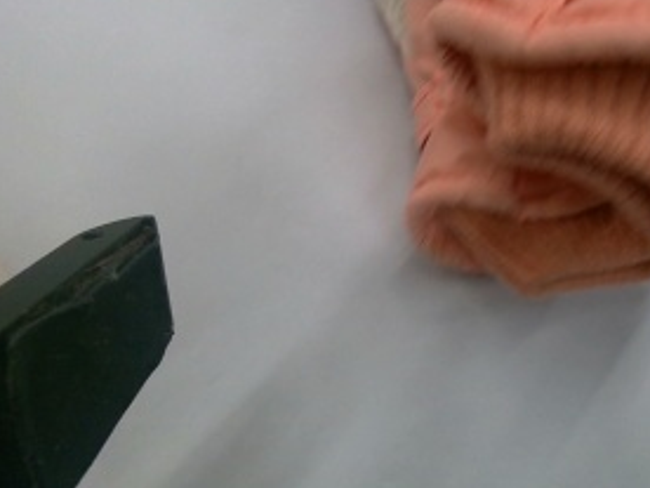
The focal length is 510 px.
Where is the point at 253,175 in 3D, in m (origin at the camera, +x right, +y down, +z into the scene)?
(-0.025, -0.025, 0.188)

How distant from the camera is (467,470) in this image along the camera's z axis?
0.144m

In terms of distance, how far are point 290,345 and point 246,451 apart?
0.033m

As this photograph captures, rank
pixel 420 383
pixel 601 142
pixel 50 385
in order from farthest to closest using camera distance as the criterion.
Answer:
pixel 420 383 → pixel 601 142 → pixel 50 385

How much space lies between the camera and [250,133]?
19.6cm

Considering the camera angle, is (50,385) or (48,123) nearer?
(50,385)

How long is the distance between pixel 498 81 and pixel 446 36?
0.018m

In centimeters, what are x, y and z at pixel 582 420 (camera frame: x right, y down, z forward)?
(8.2, 5.6, 15.2)

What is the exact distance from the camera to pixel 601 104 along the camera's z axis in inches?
4.36

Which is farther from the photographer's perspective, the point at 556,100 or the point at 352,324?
the point at 352,324

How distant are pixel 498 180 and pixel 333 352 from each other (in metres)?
0.072

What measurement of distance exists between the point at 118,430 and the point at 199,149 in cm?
9.7

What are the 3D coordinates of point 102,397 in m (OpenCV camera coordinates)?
(-0.029, 0.020, 0.071)

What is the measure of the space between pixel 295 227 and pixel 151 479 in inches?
3.40

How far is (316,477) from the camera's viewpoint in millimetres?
143

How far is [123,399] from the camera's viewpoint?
0.076m

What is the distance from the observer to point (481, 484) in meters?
0.143

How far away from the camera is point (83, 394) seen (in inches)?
2.65

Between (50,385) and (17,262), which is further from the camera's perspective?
(17,262)

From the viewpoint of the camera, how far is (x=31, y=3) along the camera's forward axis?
0.725 ft

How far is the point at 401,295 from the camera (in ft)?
0.555

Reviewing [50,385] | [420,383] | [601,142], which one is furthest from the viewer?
[420,383]

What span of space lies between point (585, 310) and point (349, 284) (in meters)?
0.084
